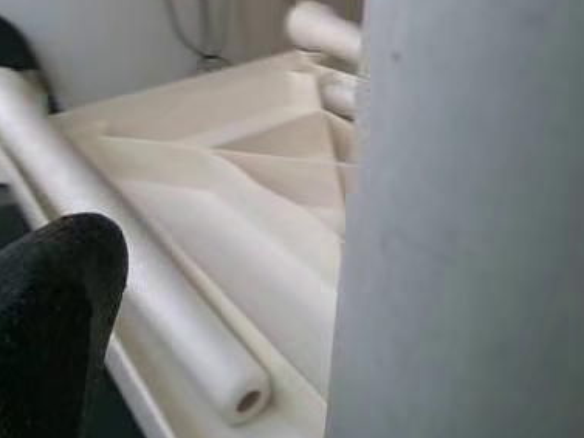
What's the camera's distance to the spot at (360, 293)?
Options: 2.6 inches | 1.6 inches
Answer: 2.6 inches
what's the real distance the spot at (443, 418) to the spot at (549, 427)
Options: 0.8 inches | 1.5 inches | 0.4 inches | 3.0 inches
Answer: 0.4 inches
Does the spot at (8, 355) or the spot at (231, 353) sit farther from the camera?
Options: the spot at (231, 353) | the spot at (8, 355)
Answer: the spot at (231, 353)
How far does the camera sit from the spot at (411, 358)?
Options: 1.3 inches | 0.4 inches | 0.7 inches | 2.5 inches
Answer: 2.5 inches
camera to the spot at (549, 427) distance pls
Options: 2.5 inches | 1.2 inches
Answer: 2.5 inches
